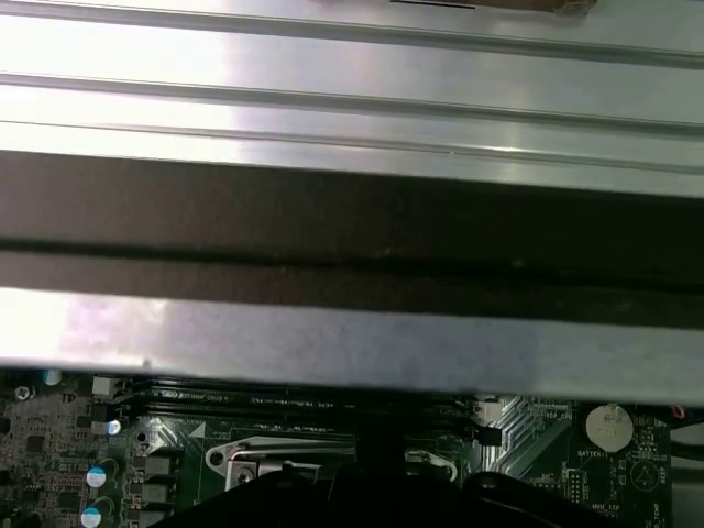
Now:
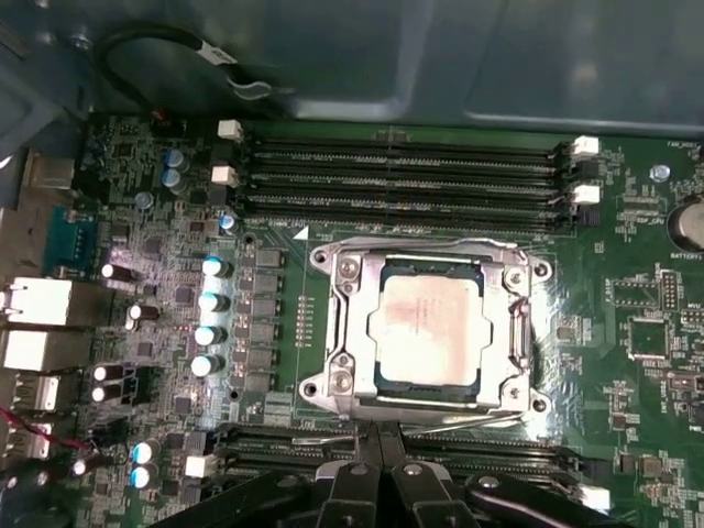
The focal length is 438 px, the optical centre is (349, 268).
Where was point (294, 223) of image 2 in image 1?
[190, 420]
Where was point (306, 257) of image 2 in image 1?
[202, 458]
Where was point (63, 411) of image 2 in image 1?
out of view
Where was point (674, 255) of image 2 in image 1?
[581, 453]
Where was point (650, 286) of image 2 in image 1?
[556, 486]
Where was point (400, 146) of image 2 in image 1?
hidden
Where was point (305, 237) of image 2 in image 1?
[201, 434]
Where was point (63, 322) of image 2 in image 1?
out of view
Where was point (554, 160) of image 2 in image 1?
hidden
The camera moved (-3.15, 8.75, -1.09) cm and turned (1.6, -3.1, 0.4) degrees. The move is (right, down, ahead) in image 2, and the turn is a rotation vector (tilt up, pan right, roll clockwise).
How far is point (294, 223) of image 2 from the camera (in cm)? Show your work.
In image 1: (190, 420)
Lens distortion: small
With the camera's turn undone = (190, 420) rotated by (-1.6, 3.1, -0.4) degrees = (216, 432)
Disparity in y = 432 - 223 = 209 px
Pixels from centre = 432 - 268 = 164 px
Depth = (focal length * move down - pixels from centre * move ahead) / disparity = (438 * 8.75 - 164 * (-1.09)) / 209 = (3832.5 - (-178.76)) / 209 = 4011.26 / 209 = 19.2 cm
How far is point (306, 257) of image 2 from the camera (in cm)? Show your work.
In image 1: (202, 458)
Lens distortion: small
With the camera's turn undone = (202, 458) rotated by (-1.6, 3.1, -0.4) degrees = (228, 470)
Disparity in y = 470 - 257 = 213 px
Pixels from centre = 470 - 268 = 202 px
Depth = (focal length * move down - pixels from centre * move ahead) / disparity = (438 * 8.75 - 202 * (-1.09)) / 213 = (3832.5 - (-220.18)) / 213 = 4052.68 / 213 = 19.0 cm
